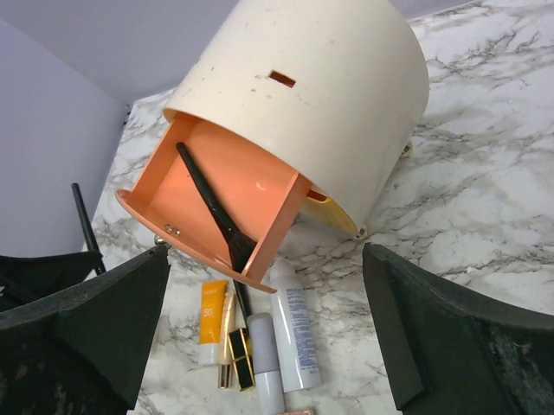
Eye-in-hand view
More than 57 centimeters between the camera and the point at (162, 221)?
no
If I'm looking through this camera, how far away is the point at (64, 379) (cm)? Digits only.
7.8
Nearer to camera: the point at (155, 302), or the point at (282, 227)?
point at (155, 302)
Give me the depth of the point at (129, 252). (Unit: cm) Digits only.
65.1
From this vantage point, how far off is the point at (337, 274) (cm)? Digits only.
43.8
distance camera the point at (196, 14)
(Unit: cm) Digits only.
60.2
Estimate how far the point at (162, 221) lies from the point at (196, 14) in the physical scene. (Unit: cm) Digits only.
45.8
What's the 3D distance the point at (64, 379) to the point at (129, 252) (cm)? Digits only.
62.3
